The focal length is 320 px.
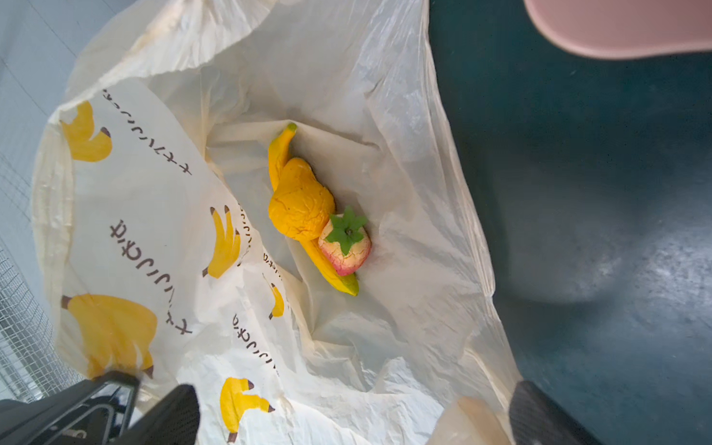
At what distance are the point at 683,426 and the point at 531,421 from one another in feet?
0.548

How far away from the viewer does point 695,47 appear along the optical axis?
0.265 feet

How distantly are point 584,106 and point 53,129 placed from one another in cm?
23.2

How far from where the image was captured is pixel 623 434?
0.674 feet

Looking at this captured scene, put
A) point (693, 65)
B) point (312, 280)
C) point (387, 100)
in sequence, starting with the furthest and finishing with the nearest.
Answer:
point (312, 280), point (387, 100), point (693, 65)

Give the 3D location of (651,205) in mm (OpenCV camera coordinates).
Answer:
(134, -7, 150)

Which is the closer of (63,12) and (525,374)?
(525,374)

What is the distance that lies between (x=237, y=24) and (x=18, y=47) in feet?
2.018

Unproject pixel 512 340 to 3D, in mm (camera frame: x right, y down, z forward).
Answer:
(115, 82, 243)

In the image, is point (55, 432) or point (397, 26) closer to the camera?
point (55, 432)

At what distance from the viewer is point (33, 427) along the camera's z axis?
0.140m

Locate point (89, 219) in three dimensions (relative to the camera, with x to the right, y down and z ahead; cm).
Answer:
(-12.3, -0.1, 14.6)

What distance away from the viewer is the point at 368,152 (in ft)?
0.884

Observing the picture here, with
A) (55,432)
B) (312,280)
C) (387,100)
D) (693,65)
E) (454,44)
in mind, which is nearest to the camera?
(693,65)

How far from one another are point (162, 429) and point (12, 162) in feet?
2.117

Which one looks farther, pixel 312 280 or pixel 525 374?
pixel 312 280

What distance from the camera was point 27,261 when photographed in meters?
0.501

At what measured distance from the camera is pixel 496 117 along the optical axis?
0.185 m

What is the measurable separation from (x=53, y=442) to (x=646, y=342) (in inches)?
11.56

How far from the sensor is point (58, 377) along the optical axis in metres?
0.523

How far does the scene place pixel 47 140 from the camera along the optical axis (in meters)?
0.127

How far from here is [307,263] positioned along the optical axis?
38.5 cm

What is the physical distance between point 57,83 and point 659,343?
771 mm
